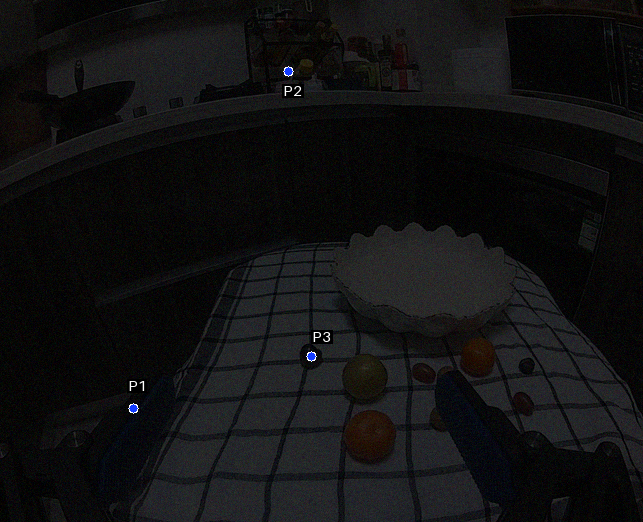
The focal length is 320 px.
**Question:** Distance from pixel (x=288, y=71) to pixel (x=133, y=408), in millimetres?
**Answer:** 1330mm

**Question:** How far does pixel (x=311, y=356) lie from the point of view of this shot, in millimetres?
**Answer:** 363mm

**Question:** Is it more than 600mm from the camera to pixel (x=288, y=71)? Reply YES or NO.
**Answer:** YES

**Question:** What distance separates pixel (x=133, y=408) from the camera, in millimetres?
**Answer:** 73mm

